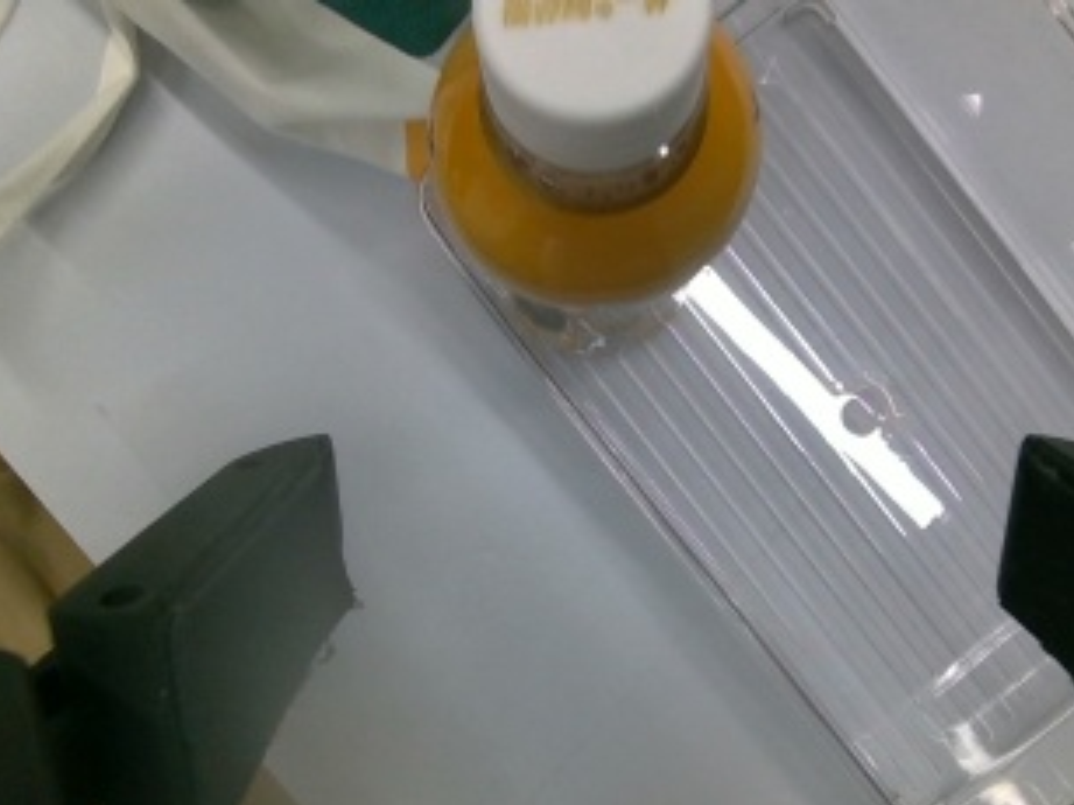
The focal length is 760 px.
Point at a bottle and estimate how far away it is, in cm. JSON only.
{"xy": [592, 166], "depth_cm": 10.2}
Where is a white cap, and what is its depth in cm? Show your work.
Position in the image: (592, 61)
Edge pixels: (488, 85), (701, 85)
Size in the image = 701 - 488 = 213 px
Real size ~ 2.6 cm
Depth = focal length * real size / size in the image = 760 * 2.6 / 213 = 9.3 cm
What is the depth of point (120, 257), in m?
0.262
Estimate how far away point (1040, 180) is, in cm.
26.2
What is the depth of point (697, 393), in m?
0.262
